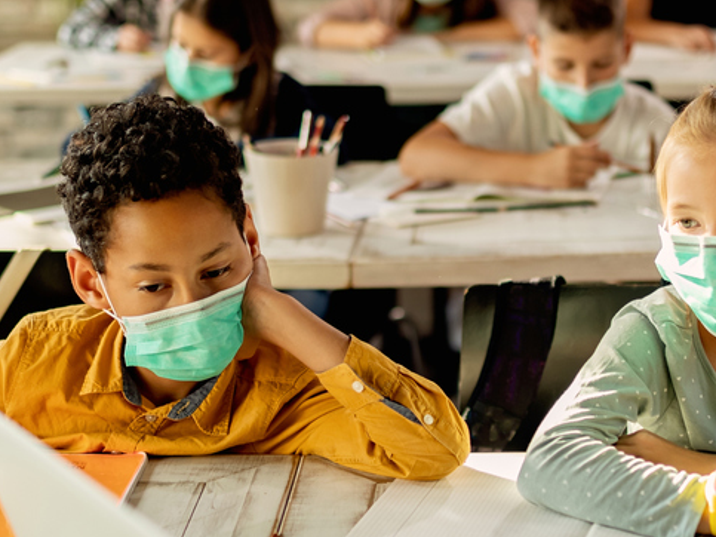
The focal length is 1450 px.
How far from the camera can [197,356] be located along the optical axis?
5.03ft

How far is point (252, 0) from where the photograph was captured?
9.76 feet

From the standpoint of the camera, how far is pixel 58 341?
1.65m

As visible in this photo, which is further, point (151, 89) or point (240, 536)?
point (151, 89)

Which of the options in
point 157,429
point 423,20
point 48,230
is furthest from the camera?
point 423,20

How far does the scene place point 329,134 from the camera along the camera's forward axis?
3.05 metres

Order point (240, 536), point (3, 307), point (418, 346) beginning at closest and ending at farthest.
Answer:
point (240, 536) → point (3, 307) → point (418, 346)

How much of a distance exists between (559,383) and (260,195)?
28.0 inches

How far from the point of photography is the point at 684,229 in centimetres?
155

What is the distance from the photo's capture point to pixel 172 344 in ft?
4.99

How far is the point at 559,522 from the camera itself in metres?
1.34

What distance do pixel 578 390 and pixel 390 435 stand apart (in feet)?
0.67

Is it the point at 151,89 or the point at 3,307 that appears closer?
the point at 3,307

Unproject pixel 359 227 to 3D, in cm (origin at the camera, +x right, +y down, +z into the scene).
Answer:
(0, -7, 249)

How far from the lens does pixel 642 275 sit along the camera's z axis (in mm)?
2328

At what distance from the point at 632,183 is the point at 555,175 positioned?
162 millimetres

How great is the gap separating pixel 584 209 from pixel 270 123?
747mm

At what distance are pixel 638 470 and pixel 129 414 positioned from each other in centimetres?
59

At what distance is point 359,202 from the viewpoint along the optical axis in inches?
105

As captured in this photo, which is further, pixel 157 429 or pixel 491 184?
pixel 491 184

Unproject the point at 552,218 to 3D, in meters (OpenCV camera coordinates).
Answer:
(0.34, -0.09, 2.50)

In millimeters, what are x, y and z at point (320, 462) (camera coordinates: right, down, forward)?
(-39, 205, 1535)

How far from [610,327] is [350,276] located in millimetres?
681
